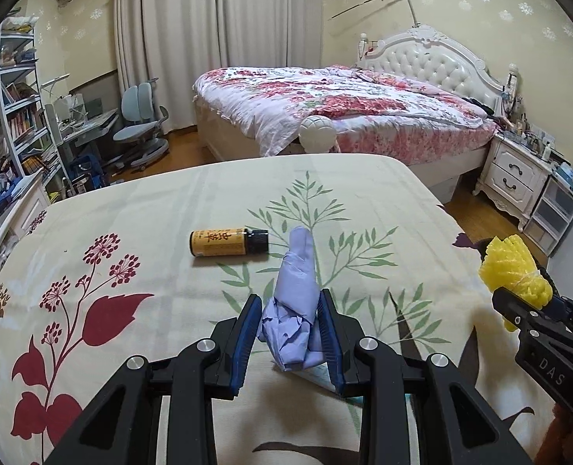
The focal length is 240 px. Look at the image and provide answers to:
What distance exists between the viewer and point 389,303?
174 mm

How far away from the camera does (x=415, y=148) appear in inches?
31.49

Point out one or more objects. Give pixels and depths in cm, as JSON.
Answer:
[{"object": "floral cloth", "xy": [128, 220], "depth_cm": 26.4}, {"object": "bottle", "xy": [227, 243], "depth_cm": 20.1}]

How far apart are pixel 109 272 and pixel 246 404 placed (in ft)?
0.63

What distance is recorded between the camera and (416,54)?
1.63m

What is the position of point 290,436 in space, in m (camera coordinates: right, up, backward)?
(0.002, -0.121, -0.104)

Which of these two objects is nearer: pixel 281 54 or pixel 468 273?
pixel 468 273

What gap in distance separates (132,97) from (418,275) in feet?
8.45

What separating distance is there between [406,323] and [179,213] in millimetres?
264

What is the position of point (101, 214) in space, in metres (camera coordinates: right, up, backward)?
(-0.276, 0.029, -0.281)

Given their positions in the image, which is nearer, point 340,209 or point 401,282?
point 401,282

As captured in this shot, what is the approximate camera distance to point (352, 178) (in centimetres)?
32.1

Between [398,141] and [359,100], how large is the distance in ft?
0.63

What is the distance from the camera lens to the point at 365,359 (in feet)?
0.22

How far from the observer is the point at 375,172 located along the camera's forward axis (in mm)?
336

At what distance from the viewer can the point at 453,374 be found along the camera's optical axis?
2.00 inches

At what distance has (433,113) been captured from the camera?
84.5cm

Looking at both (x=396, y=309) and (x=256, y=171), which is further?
(x=256, y=171)
